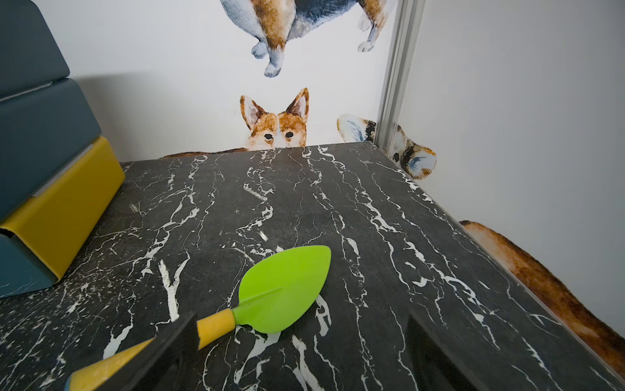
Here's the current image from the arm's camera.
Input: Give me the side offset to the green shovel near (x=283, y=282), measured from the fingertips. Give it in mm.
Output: left 21 mm
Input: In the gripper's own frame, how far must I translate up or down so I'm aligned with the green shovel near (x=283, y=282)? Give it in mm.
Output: down 78 mm
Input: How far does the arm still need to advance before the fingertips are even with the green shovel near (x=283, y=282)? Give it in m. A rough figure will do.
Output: 0.10 m
